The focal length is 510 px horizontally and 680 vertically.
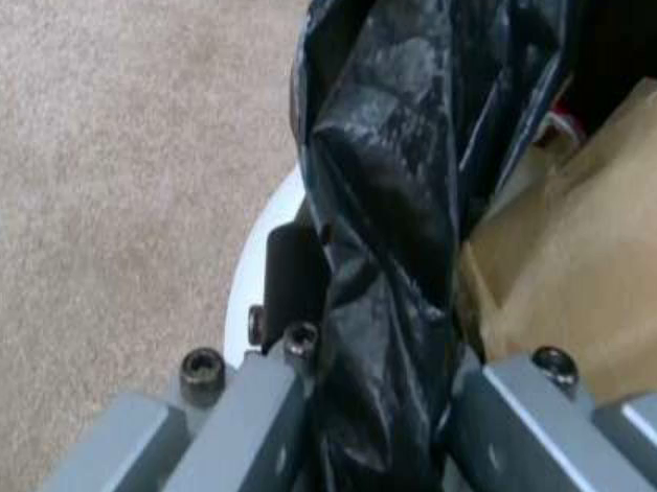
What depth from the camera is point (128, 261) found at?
521 mm

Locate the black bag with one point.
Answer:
(389, 154)

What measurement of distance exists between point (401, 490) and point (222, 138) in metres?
0.573

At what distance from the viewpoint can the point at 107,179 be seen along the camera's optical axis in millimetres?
557

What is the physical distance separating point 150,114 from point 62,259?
0.180 metres

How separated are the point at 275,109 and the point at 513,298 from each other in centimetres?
56.0

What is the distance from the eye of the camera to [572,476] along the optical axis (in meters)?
0.081

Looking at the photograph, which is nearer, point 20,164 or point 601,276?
point 601,276

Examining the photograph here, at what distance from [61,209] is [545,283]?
51.1 cm

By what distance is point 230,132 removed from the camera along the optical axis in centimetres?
63.7

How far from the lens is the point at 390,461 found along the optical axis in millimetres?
90

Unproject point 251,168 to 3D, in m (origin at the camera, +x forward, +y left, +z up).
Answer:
(0.622, 0.095, 0.071)

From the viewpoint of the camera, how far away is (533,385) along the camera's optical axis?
98mm

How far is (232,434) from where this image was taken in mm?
84

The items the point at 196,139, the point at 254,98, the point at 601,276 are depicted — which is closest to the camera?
the point at 601,276

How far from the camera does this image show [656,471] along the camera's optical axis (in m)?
0.088

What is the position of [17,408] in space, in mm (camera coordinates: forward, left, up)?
(431, 272, -107)

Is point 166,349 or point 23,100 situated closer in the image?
point 166,349
